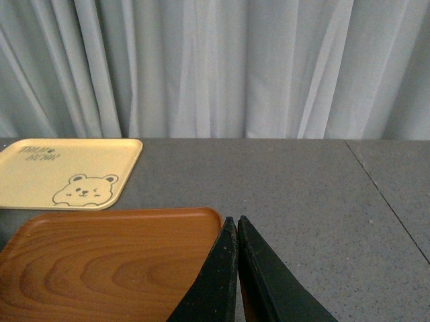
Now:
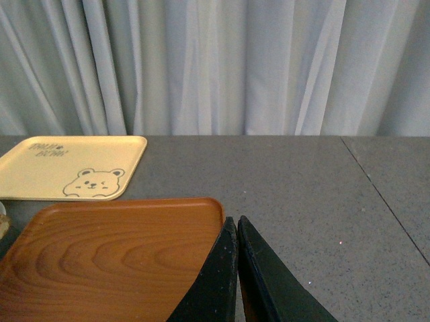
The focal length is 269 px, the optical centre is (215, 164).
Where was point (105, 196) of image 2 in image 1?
[97, 205]
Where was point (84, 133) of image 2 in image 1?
[77, 135]
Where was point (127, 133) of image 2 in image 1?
[122, 136]
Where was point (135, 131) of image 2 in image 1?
[130, 134]
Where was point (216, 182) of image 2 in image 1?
[215, 189]
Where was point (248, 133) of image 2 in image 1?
[249, 136]
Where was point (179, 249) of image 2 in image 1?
[175, 265]
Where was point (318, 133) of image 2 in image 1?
[322, 137]
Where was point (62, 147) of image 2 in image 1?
[53, 150]
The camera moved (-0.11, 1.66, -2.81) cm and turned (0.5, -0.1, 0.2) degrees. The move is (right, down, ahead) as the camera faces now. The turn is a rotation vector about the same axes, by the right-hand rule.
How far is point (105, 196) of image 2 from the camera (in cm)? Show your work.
In image 1: (97, 205)
Lens distortion: small
Corrected for the turn = (97, 205) rotated by (-0.5, 0.1, -0.2) degrees = (98, 208)
Disparity in y = 208 - 196 = 12 px
Pixels from centre = 208 - 164 = 44 px
Depth = (focal length · move down - pixels from centre · move ahead) / disparity = (269 · 1.66 - 44 · (-2.81)) / 12 = (446.54 - (-123.64)) / 12 = 570.18 / 12 = 47.5 cm
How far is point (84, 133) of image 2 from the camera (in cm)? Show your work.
In image 1: (77, 135)
Lens distortion: small
Corrected for the turn = (77, 135) rotated by (-0.5, 0.1, -0.2) degrees = (78, 138)
Disparity in x = 78 - 84 = -6 px, too small to triangulate
Depth ≈ 68.5 cm
